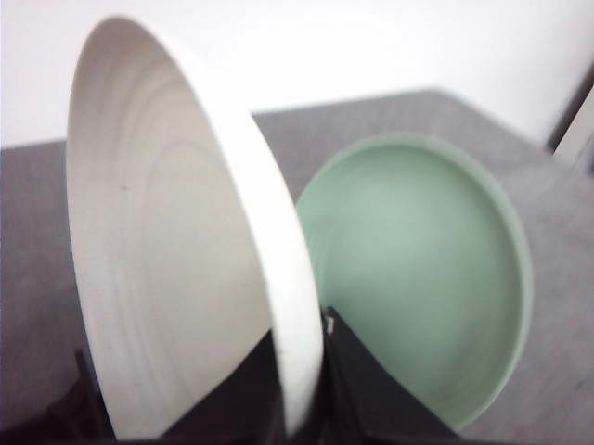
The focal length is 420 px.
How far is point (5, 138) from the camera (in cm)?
49.6
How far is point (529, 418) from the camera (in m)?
0.358
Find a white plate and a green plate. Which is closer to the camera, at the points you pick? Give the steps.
White plate: at (168, 260), depth ~ 19.9 cm
Green plate: at (418, 269), depth ~ 30.3 cm
Compare the depths: 19.9 < 30.3
Closer: white plate
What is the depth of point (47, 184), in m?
0.471
